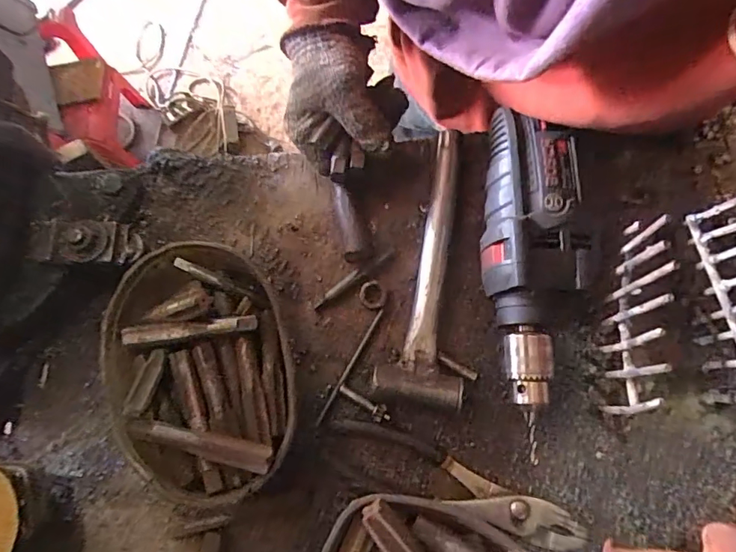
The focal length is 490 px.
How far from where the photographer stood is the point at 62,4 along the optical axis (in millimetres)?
1234

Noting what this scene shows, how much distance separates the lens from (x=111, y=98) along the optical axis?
4.192ft

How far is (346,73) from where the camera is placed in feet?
1.28

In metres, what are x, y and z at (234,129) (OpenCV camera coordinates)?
(-0.380, -0.417, 1.389)

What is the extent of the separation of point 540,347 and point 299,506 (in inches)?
8.76

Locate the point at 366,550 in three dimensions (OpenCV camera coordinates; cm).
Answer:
(-0.1, 18.0, 32.6)

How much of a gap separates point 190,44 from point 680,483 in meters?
1.62

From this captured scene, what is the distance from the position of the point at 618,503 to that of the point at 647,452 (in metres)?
0.05

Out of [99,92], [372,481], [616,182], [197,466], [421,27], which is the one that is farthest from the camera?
[99,92]

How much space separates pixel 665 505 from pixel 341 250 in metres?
0.32

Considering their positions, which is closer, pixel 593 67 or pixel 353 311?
pixel 593 67

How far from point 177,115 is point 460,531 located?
4.605 ft

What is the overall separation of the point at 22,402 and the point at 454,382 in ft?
1.18

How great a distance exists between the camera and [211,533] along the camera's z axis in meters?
0.37

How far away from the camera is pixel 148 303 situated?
39.9 cm

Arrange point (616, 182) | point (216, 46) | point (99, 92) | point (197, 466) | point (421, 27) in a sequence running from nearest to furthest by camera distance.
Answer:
point (421, 27), point (197, 466), point (616, 182), point (99, 92), point (216, 46)

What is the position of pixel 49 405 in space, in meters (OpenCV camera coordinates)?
(-0.265, 0.108, 0.408)

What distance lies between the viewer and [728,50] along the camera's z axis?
0.21 m

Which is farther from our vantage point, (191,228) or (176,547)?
(191,228)

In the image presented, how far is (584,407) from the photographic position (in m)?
0.40

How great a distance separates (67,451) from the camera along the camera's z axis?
0.40m

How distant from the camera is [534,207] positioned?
1.225 feet

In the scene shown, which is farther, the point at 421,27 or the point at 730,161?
the point at 730,161
